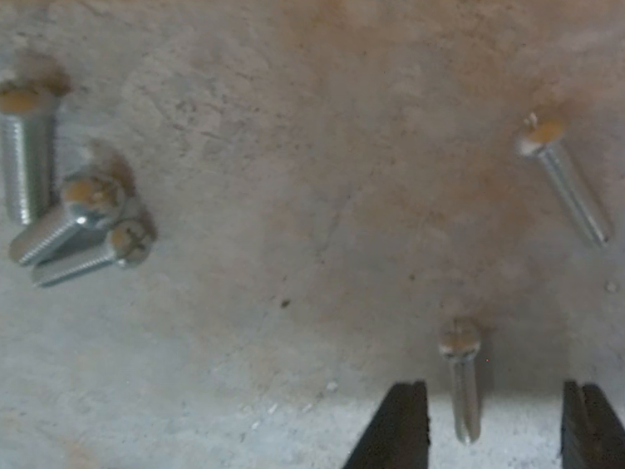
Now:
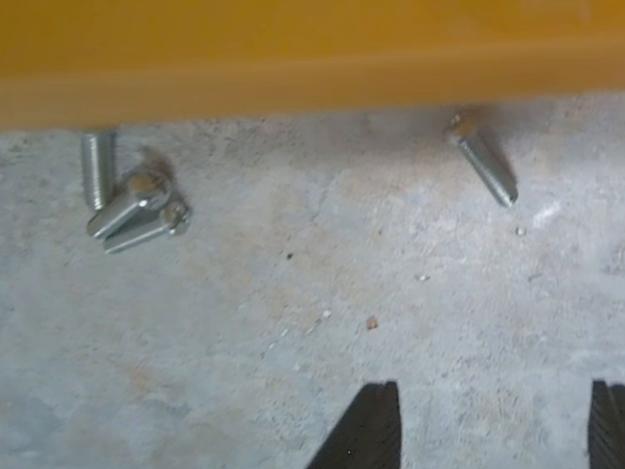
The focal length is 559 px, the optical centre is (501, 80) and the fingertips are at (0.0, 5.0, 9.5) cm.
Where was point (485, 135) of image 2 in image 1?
[572, 145]
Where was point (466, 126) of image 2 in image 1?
[546, 130]
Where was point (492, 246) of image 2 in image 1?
[569, 305]
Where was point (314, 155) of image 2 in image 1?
[325, 164]
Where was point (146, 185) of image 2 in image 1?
[89, 195]
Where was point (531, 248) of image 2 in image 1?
out of view
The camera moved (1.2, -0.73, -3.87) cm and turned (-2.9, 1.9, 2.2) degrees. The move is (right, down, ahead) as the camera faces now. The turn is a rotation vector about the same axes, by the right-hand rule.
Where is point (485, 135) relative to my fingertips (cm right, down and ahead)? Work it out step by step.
Same point in image 1: (572, 145)
Lens distortion: small
With the camera's turn undone = (572, 145) rotated by (2.9, -1.9, -2.2) degrees = (555, 114)
Shift in x = 555 - 485 = 70 px
Pixels from centre = 555 - 501 = 54 px
Depth = (focal length × move right - pixels from centre × move ahead) / shift = (559 × 1.2 - 54 × (-3.87)) / 70 = (670.8 - (-208.98)) / 70 = 879.78 / 70 = 12.6 cm
Right of the camera = (x - centre x) × depth / focal length = (485 - 501) × 12.6 / 559 = -0.4 cm
Down from the camera = (y - centre y) × depth / focal length = (135 - 80) × 12.6 / 559 = 1.2 cm
From the fingertips = (right, down, depth) - fingertips = (-0.4, 1.2, 12.6) - (0.0, 5.0, 9.5) = (-0.4, -3.8, 3.1) cm
Would closing now pinch that exact spot? no
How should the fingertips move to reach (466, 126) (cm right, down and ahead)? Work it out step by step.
Same point in image 1: (546, 130)
Lens distortion: small
With the camera's turn undone = (546, 130) rotated by (2.9, -1.9, -2.2) degrees = (529, 100)
Shift in x = 529 - 466 = 63 px
Pixels from centre = 529 - 501 = 28 px
Depth = (focal length × move right - pixels from centre × move ahead) / shift = (559 × 1.2 - 28 × (-3.87)) / 63 = (670.8 - (-108.36)) / 63 = 779.16 / 63 = 12.4 cm
Right of the camera = (x - centre x) × depth / focal length = (466 - 501) × 12.4 / 559 = -0.8 cm
Down from the camera = (y - centre y) × depth / focal length = (126 - 80) × 12.4 / 559 = 1.0 cm
From the fingertips = (right, down, depth) - fingertips = (-0.8, 1.0, 12.4) - (0.0, 5.0, 9.5) = (-0.8, -4.0, 2.9) cm
Would closing now pinch that exact spot? no
